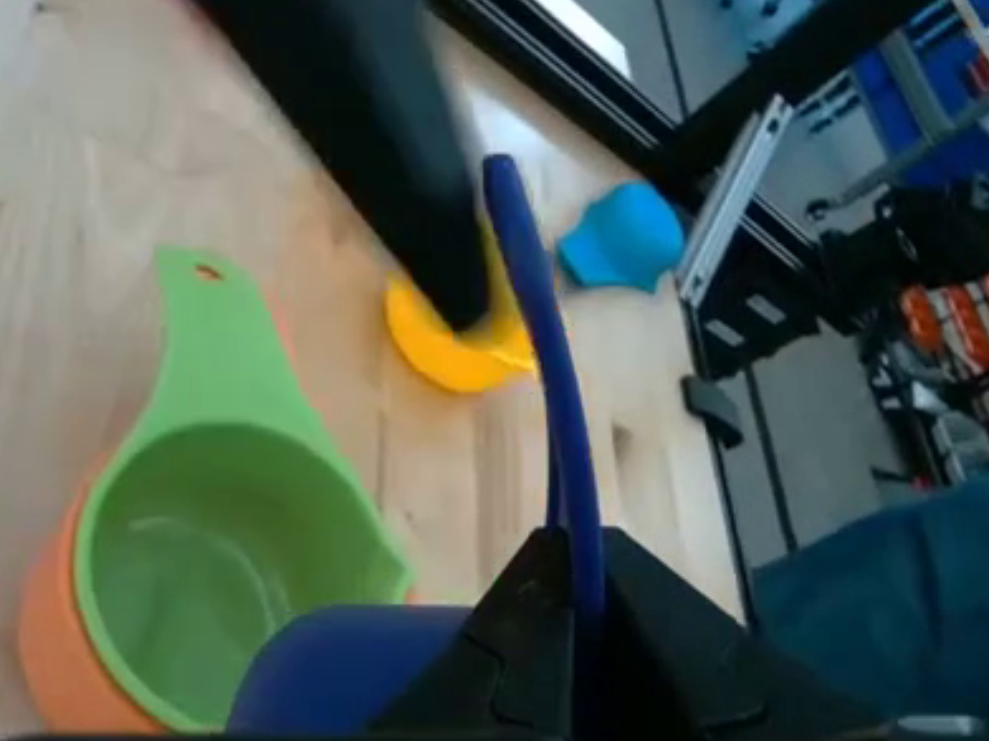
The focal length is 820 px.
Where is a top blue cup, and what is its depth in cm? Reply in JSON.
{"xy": [620, 249], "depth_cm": 49.3}
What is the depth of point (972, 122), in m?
3.247
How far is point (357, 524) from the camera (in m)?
0.222
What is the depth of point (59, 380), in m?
0.237
